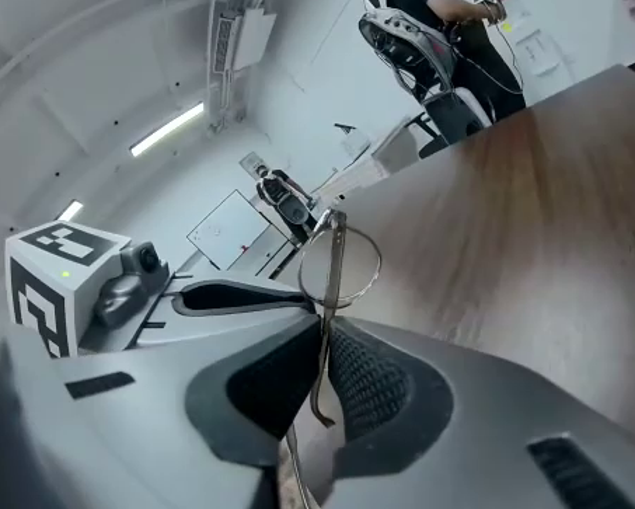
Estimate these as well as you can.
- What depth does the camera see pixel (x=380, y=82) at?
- The estimated depth of pixel (x=380, y=82) from the camera is 1.84 m.
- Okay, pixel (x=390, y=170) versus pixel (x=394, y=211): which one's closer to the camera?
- Pixel (x=390, y=170) and pixel (x=394, y=211) differ in depth, and the closer of them is pixel (x=394, y=211).
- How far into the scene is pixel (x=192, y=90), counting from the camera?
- From the look of it, pixel (x=192, y=90) is 2.46 m from the camera.
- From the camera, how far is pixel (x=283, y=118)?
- In camera coordinates, pixel (x=283, y=118) has a depth of 3.31 m.
